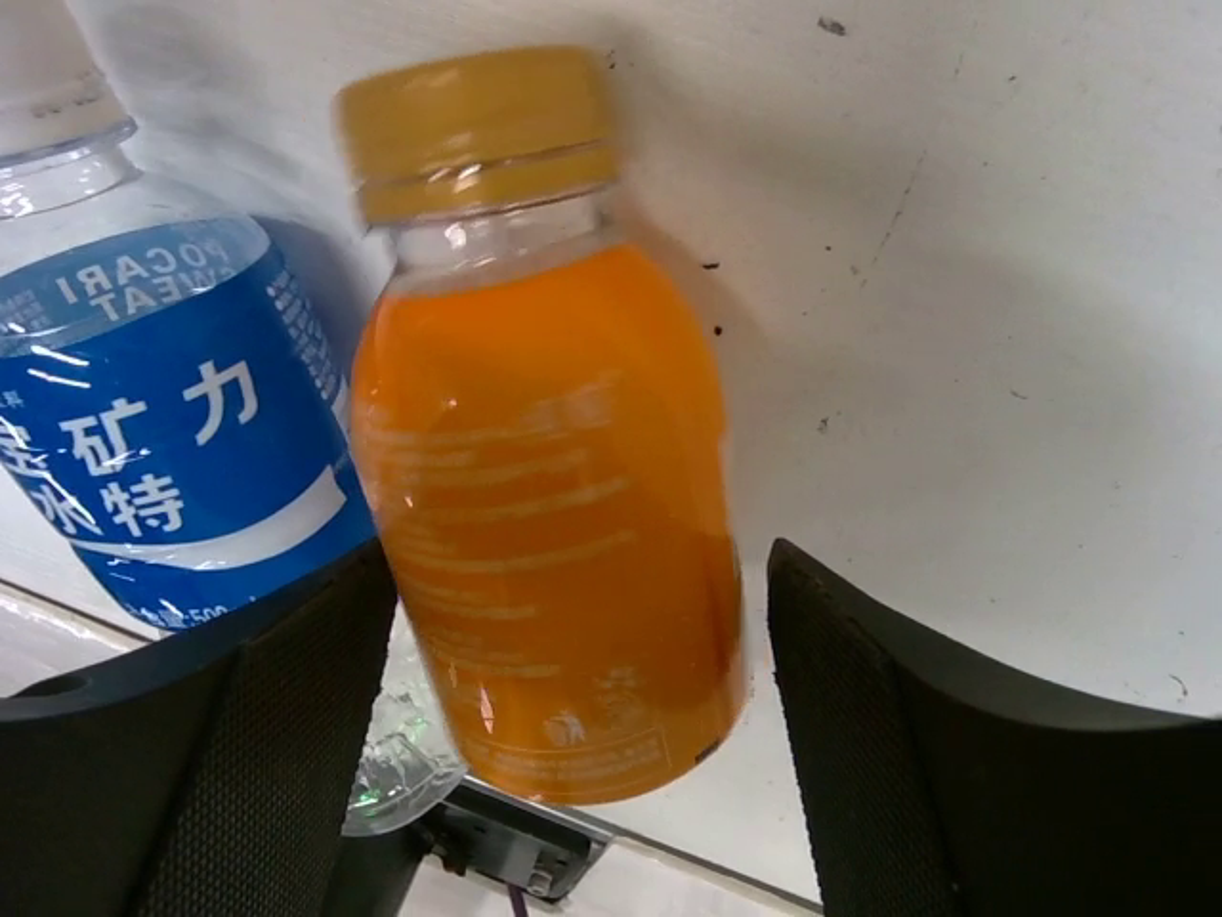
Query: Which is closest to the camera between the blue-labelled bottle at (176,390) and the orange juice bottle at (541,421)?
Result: orange juice bottle
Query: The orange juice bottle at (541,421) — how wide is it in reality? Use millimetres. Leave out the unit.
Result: 56
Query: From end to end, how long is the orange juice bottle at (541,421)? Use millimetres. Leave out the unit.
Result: 117
